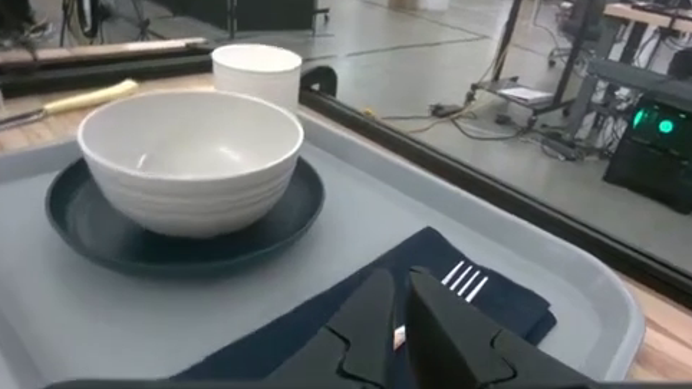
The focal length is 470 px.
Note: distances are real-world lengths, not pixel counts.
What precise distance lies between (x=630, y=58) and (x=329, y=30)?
2.669 m

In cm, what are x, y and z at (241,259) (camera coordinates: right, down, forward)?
(-6.5, 4.1, 29.4)

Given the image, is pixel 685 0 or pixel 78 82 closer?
pixel 78 82

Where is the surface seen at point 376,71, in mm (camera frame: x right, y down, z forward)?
(251, -994, 3784)

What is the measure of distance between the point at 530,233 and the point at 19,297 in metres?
0.361

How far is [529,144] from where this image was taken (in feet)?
9.764

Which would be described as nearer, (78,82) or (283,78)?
(283,78)

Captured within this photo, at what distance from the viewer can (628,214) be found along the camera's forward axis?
2369 mm

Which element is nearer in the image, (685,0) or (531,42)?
(685,0)

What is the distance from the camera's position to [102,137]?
0.328 meters

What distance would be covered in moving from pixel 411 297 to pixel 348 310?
18 mm

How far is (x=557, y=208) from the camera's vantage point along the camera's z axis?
1.437 ft

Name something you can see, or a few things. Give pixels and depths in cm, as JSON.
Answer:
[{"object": "white bowl", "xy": [187, 157], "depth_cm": 38.2}, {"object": "round dark teal plate", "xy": [94, 224], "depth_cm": 32.1}]

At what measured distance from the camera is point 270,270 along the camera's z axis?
0.329 metres

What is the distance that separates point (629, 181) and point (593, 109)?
583 millimetres

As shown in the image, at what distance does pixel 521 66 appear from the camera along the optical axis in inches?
151.04

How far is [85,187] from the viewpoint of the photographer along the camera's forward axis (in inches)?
13.53

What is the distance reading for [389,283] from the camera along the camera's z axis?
95 mm
